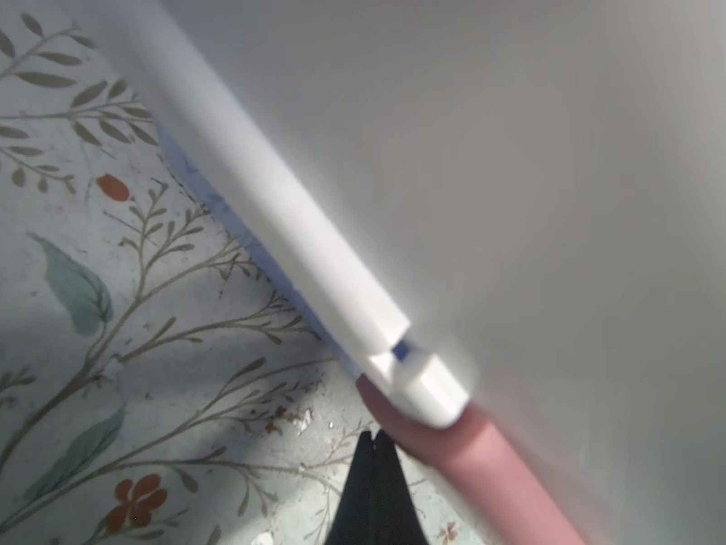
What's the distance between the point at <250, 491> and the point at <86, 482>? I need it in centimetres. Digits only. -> 4.8
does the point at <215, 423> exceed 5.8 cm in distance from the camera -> yep
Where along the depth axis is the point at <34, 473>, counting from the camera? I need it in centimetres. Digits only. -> 9.0
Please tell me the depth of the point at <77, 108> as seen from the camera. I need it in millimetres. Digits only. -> 102
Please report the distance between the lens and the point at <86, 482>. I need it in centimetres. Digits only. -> 9.4
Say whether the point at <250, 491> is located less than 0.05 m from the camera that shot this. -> nope
